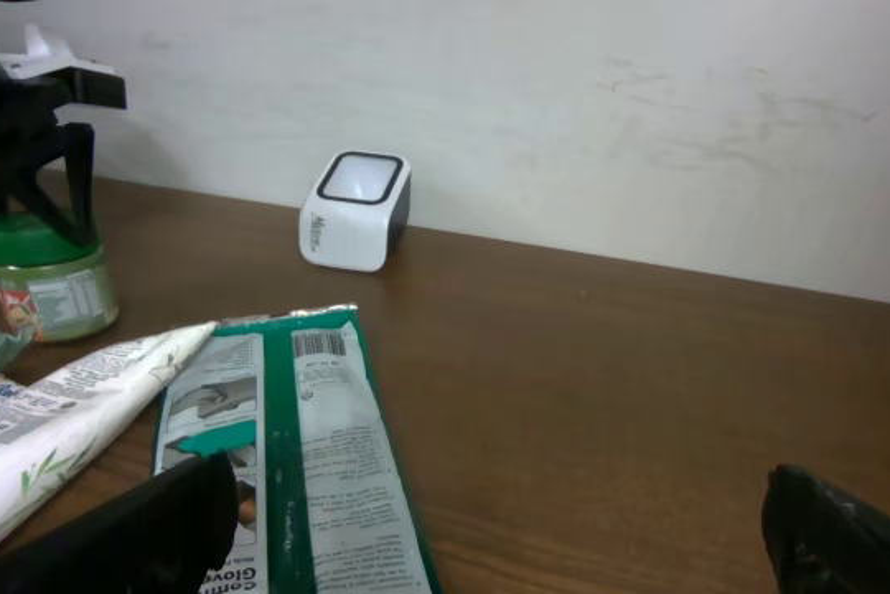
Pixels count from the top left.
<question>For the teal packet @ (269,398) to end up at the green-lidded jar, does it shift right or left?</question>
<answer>left</answer>
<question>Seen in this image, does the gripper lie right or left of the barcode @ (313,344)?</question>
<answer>right</answer>
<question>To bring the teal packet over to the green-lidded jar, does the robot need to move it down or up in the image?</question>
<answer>up</answer>
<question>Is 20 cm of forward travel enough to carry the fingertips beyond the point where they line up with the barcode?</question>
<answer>nope</answer>
